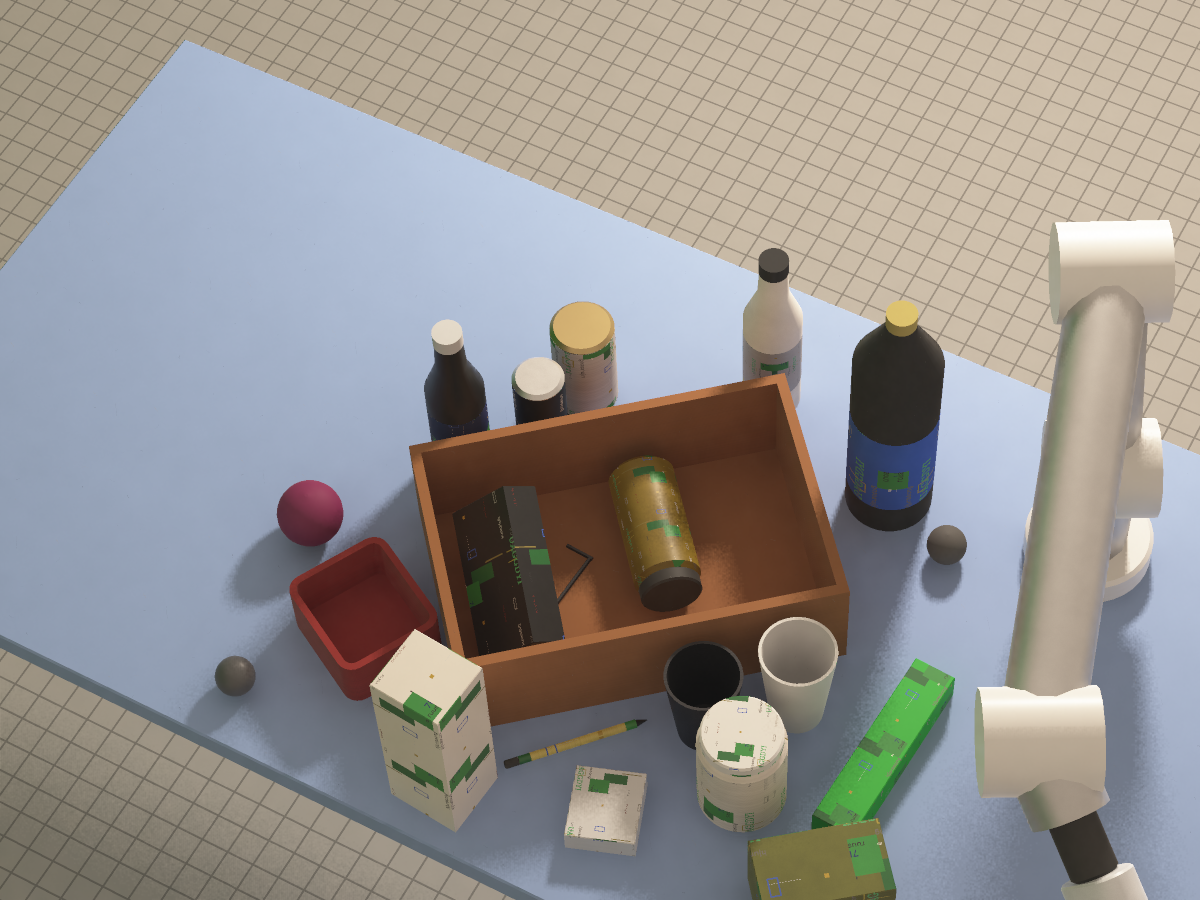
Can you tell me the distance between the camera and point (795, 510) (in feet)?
10.15

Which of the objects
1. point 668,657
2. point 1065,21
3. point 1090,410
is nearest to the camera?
point 1090,410

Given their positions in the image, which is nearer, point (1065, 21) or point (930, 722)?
point (930, 722)

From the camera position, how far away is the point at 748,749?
2.82 metres

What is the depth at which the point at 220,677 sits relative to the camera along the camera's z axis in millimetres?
2988

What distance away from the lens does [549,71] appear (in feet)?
14.48

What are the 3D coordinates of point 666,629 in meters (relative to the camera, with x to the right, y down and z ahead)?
(0.063, 0.169, 2.901)

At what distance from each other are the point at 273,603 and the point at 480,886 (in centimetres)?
75.8

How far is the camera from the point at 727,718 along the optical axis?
2.84 meters

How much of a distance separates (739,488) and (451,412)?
1.028ft

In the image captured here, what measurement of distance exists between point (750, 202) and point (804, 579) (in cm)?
129.7

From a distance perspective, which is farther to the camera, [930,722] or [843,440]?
[843,440]

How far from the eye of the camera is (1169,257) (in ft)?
9.20

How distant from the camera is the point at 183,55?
11.402 feet

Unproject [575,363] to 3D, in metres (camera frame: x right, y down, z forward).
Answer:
(-0.025, -0.087, 3.095)

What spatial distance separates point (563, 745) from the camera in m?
2.96

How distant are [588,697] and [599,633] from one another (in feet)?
0.34

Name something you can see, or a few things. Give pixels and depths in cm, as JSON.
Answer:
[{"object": "hex key", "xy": [578, 573], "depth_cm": 306.9}, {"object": "jar", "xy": [741, 764], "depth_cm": 281.1}]
